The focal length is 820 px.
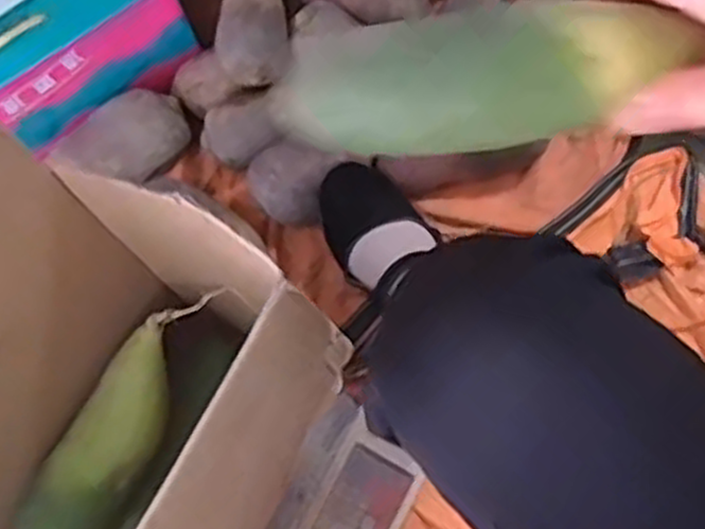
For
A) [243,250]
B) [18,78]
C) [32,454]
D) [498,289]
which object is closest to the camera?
[498,289]

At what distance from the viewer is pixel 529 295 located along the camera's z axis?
325mm

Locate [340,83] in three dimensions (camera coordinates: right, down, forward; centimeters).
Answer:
(-0.4, -7.3, 33.8)

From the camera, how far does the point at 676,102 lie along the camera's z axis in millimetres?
318

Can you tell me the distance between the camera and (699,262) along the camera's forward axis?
76.1 centimetres

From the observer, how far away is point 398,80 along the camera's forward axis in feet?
1.092

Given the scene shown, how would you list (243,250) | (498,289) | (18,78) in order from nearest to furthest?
(498,289) < (243,250) < (18,78)

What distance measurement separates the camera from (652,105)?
1.062 ft

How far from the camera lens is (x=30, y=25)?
75.7 cm

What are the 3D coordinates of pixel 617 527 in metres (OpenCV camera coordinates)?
(0.112, 0.111, 0.333)

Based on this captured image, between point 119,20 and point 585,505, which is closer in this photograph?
point 585,505

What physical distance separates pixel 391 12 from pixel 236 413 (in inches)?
20.71

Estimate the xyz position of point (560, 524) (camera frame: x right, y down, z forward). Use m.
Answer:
(0.087, 0.110, 0.336)

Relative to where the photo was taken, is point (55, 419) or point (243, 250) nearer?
point (243, 250)

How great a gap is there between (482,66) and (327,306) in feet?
1.543

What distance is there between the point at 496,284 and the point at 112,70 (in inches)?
23.56

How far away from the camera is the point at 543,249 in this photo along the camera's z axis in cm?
34.0

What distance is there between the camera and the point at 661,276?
75.7cm

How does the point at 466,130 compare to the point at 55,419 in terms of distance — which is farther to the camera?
the point at 55,419

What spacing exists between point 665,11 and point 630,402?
0.159 meters

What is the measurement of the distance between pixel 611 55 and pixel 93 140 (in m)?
0.571

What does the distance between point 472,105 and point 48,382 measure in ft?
1.100

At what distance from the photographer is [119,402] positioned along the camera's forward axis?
0.555m
